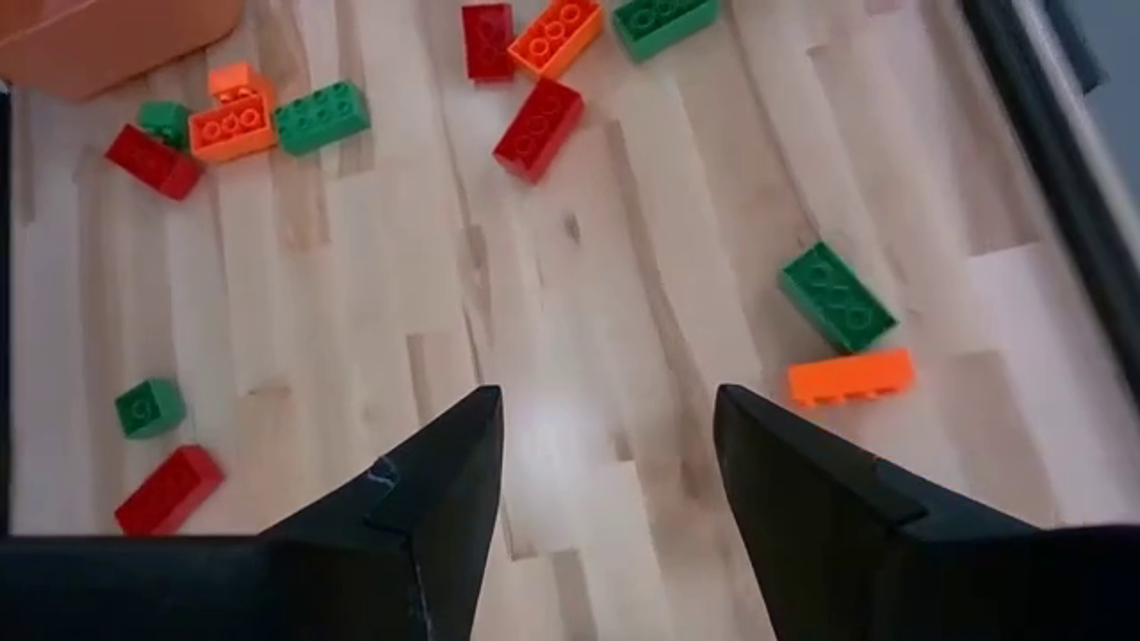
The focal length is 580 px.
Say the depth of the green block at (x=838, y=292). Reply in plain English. From the viewpoint of this photo, the green block at (x=838, y=292) is 332 mm away.
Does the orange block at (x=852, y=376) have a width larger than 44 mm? nope
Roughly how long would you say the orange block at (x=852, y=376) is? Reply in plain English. Measured along its longest side, the orange block at (x=852, y=376) is about 67 mm.
